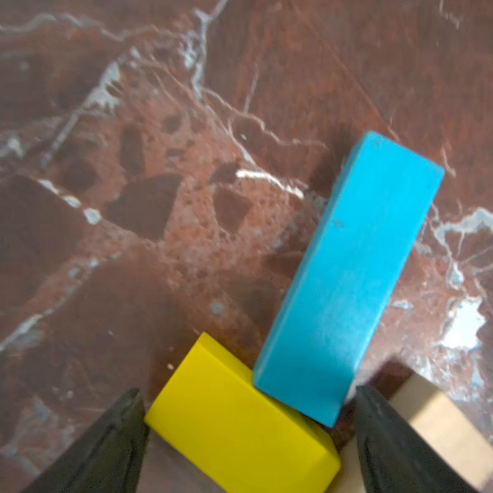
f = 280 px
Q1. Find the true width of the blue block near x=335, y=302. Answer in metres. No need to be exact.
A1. Roughly 0.03 m

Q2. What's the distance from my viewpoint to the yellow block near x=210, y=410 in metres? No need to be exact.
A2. Roughly 0.09 m

